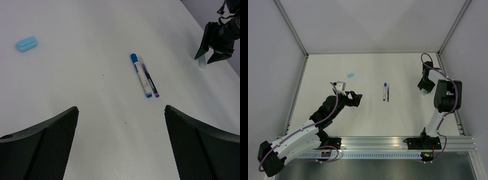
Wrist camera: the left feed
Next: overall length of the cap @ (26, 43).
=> The span of the cap @ (26, 43) along its longest direction is 1.8 inches.
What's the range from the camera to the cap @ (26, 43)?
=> From the lens, the cap @ (26, 43) is about 13.4 inches away.
